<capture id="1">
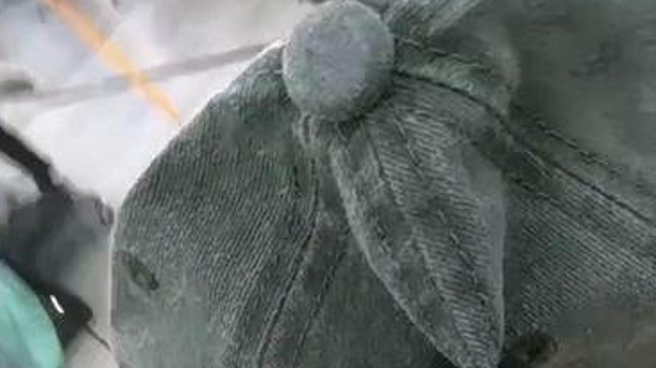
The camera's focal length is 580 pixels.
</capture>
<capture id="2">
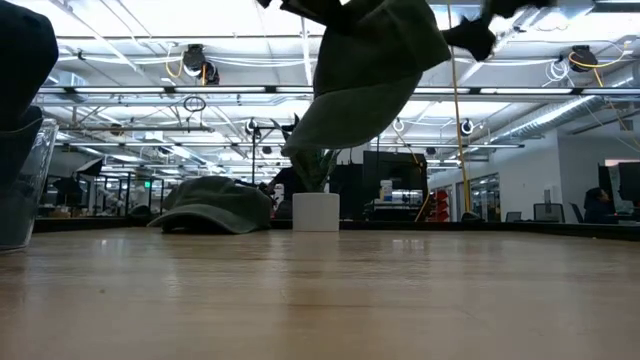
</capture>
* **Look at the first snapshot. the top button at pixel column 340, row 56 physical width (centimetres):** 2
